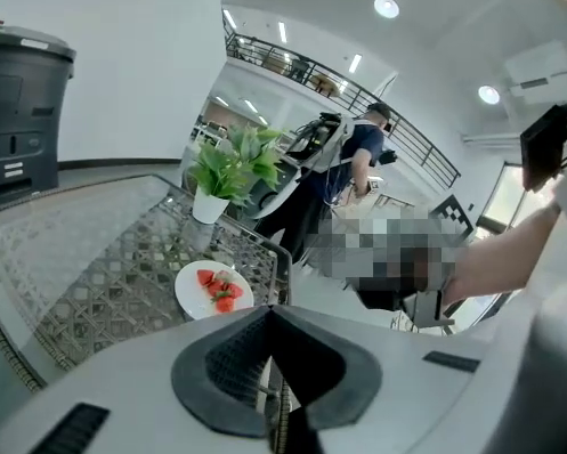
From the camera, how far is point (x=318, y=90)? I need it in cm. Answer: 405
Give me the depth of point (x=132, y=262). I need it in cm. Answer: 25
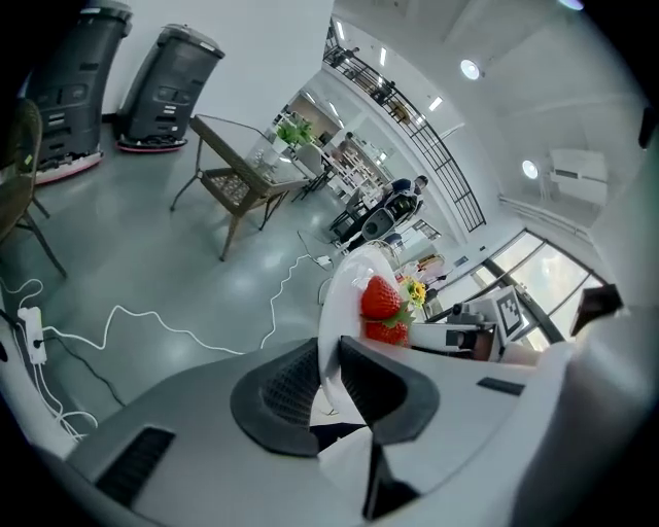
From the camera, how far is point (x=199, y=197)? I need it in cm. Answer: 99
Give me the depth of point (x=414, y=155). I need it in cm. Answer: 395
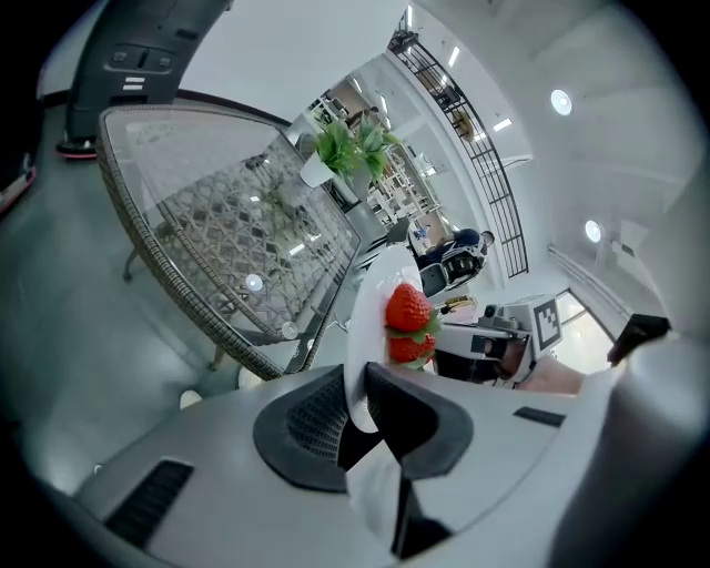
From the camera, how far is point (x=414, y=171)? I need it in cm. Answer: 386
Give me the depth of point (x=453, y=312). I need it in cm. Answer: 454
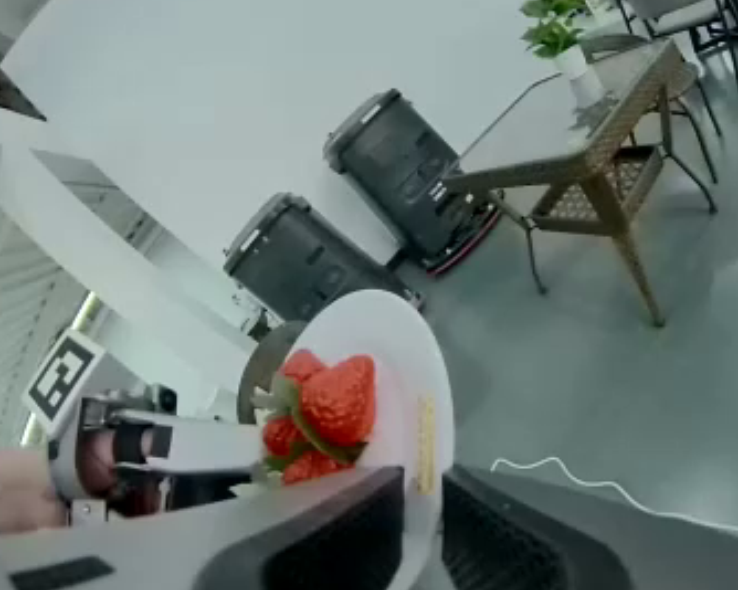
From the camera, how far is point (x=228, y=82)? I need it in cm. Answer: 205
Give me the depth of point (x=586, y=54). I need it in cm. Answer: 113
